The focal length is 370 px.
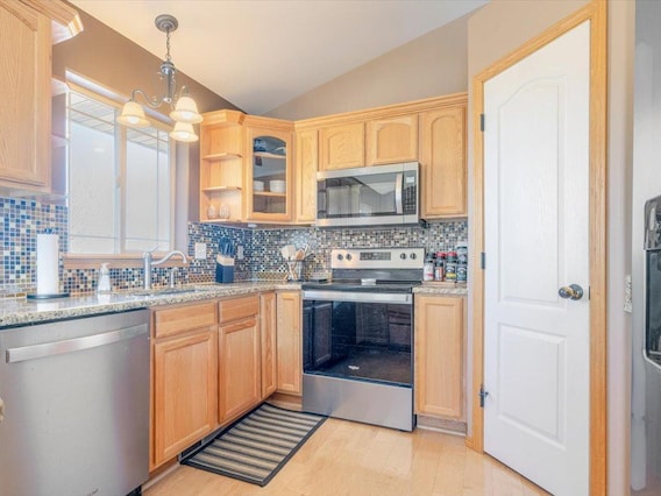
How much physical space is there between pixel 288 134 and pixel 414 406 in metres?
2.27

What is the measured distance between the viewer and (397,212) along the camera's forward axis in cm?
268

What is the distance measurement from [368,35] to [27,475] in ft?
10.6

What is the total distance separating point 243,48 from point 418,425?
2.87m

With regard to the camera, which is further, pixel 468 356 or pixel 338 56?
pixel 338 56

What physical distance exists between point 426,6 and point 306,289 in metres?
2.21

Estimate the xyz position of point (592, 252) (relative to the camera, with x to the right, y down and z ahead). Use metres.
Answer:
(1.11, 0.02, 1.62)

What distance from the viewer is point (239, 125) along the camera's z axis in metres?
2.90

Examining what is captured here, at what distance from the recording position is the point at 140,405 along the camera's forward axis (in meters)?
1.64

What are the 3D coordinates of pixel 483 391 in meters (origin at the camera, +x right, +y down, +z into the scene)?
(0.87, 0.82, 2.15)

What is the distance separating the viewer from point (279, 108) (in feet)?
11.6

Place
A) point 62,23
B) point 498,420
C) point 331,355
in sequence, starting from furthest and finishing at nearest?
point 331,355, point 498,420, point 62,23

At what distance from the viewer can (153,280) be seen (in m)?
2.46

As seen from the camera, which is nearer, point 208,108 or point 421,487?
point 421,487

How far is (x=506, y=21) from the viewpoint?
6.71 ft

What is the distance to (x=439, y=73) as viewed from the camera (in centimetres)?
301

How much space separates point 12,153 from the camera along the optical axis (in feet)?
4.74

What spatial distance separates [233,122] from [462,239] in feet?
6.51

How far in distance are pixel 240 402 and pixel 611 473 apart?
6.21 feet

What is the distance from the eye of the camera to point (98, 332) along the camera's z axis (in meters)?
1.46

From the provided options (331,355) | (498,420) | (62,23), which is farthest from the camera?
(331,355)

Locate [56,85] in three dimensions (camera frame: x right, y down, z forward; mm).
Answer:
(-1383, -818, 1806)
